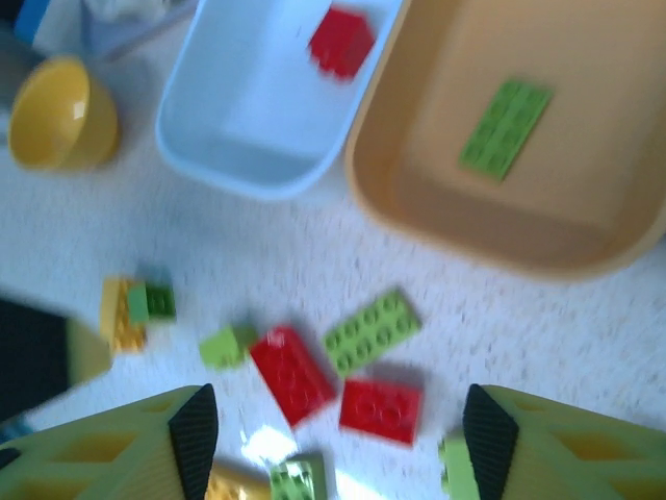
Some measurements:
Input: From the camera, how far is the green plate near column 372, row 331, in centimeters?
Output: 27 centimeters
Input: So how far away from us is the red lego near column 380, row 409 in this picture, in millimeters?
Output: 249 millimeters
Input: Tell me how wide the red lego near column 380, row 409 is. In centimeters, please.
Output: 3 centimeters
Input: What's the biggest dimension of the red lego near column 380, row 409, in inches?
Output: 2 inches
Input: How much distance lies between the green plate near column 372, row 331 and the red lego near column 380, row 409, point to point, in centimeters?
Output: 5 centimeters
